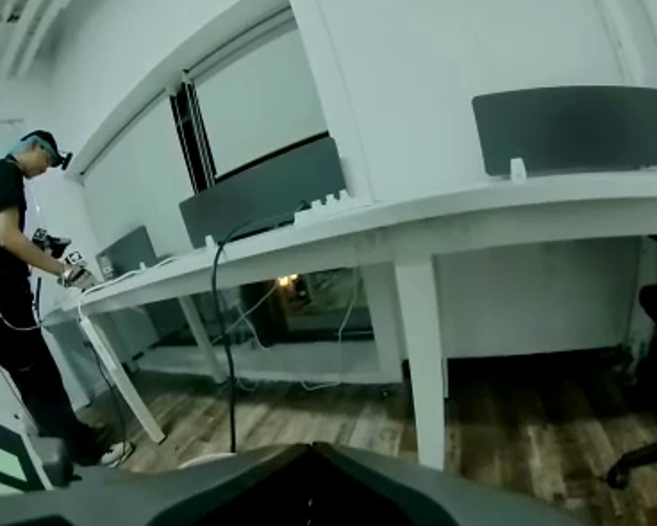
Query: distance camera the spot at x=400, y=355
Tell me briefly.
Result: The z-distance from the camera to the spot at x=400, y=355 is 106.8 cm.
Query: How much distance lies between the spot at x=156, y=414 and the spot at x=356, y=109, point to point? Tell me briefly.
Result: The real-world distance between the spot at x=156, y=414 and the spot at x=356, y=109 is approximately 175.1 cm.
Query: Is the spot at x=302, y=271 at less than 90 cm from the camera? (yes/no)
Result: yes
